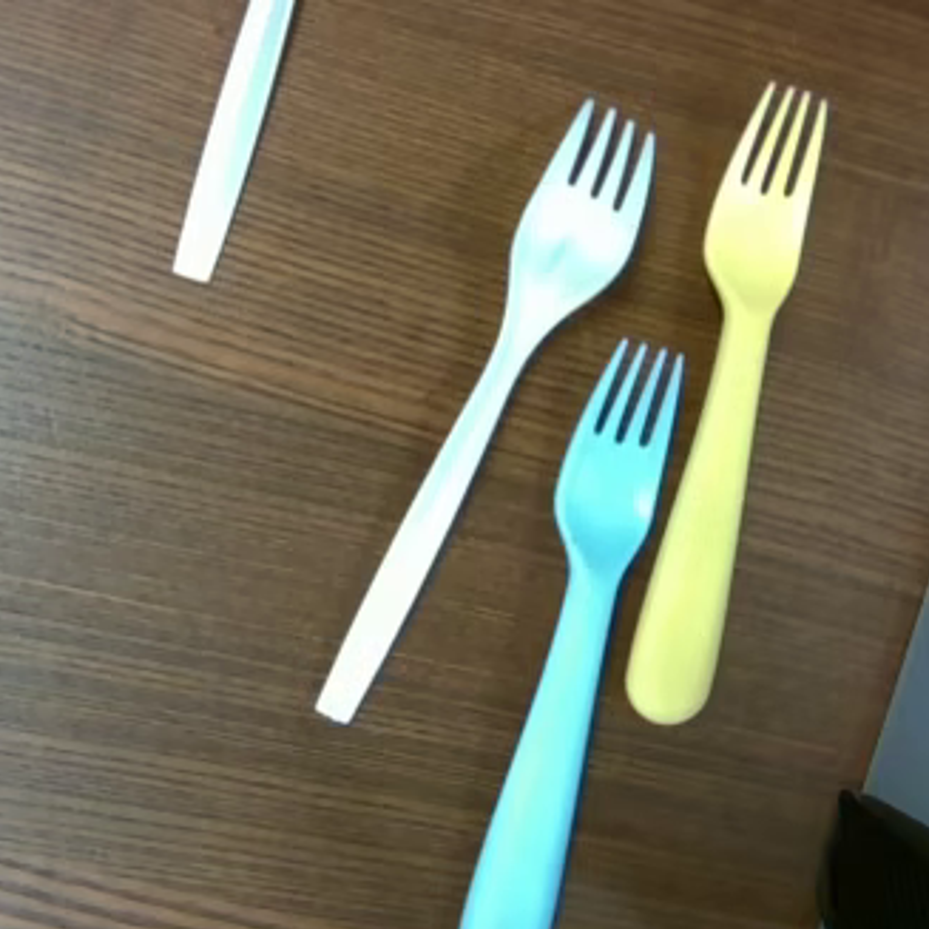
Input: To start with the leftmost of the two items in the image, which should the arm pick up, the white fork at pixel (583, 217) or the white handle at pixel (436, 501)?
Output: the white handle
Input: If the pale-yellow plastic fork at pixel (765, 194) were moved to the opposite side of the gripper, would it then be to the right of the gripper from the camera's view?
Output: no
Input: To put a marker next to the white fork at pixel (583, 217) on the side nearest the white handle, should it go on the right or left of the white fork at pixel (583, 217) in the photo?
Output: left
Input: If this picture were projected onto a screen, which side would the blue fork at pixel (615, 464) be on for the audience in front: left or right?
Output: right
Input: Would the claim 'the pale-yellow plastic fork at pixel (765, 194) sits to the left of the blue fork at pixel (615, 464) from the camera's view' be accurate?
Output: no
